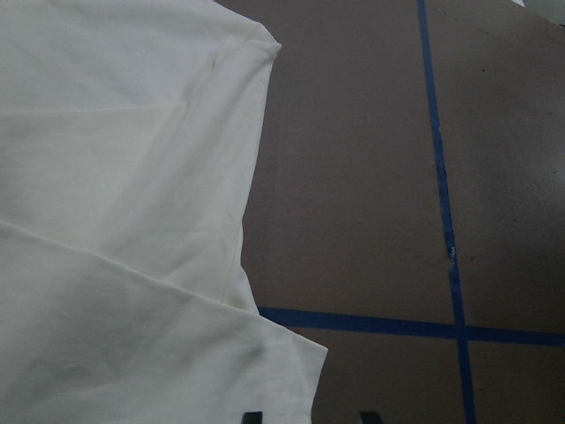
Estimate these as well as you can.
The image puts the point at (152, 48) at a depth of 27 centimetres.
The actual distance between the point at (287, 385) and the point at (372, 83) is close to 25 centimetres.
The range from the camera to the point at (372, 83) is 34 centimetres.
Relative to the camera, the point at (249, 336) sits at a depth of 22 centimetres.
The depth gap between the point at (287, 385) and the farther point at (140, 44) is 5 centimetres.
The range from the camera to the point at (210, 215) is 24 centimetres.
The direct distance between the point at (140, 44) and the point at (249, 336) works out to 20 centimetres.
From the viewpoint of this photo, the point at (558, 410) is 31 centimetres away.
